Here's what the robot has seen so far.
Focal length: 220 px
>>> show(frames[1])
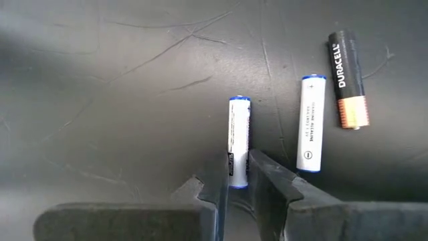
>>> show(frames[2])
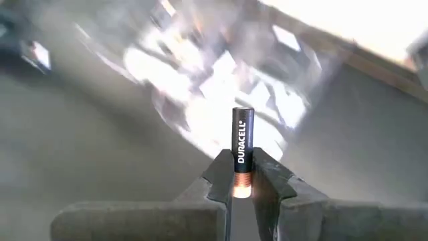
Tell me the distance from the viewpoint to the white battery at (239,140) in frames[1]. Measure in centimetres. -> 10.6
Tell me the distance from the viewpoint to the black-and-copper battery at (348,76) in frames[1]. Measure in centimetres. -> 9.8
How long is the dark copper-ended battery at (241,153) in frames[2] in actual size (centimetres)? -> 4.3
